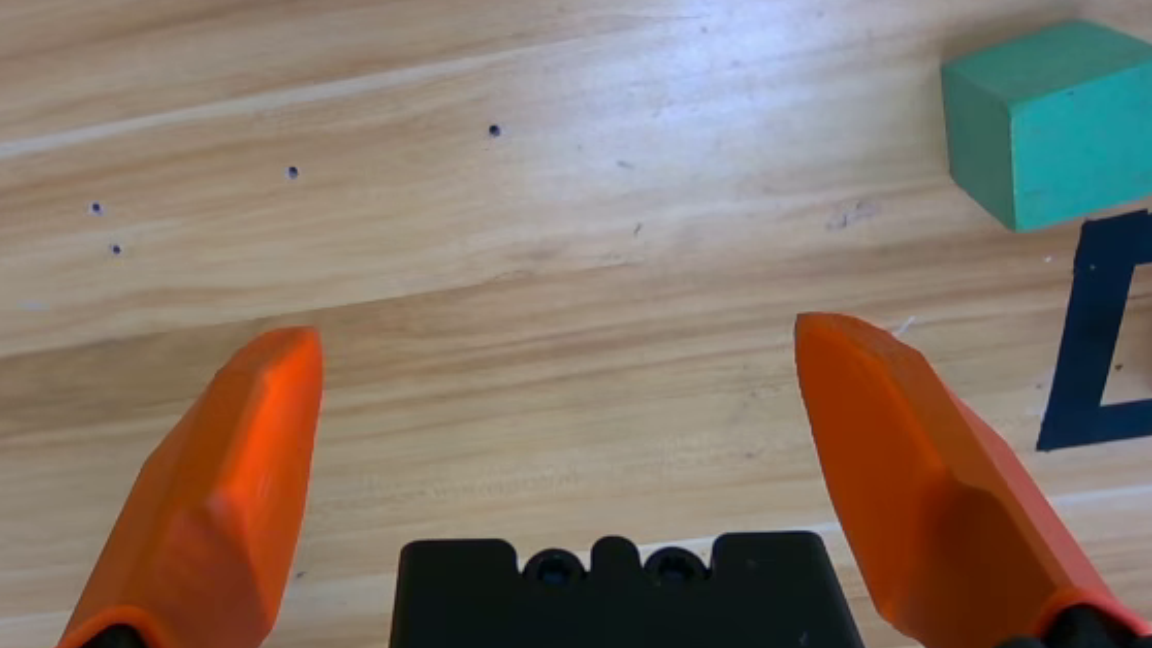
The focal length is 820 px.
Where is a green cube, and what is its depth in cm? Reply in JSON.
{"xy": [1060, 112], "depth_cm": 21.0}
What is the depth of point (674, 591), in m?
0.07
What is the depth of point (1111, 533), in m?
0.35
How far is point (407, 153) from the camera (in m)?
0.26
